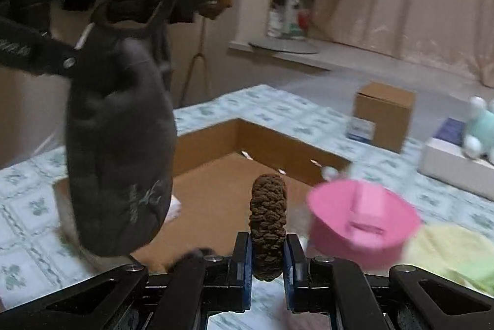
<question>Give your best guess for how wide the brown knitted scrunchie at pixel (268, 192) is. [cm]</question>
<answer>1.3 cm wide.</answer>
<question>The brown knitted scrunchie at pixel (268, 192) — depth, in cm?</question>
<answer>About 14.0 cm.</answer>
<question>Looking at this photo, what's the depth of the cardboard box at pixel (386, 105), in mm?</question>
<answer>About 726 mm.</answer>
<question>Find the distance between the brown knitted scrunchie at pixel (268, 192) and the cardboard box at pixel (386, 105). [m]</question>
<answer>Around 0.646 m.</answer>
